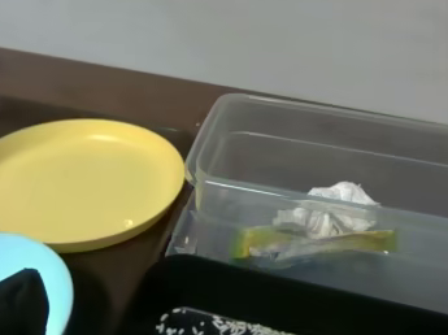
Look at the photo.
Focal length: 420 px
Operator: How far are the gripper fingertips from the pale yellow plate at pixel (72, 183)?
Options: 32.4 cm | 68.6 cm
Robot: 32.4 cm
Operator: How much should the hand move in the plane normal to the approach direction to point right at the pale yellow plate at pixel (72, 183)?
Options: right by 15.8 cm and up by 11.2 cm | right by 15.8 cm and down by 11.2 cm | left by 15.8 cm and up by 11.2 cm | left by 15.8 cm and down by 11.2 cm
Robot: left by 15.8 cm and down by 11.2 cm
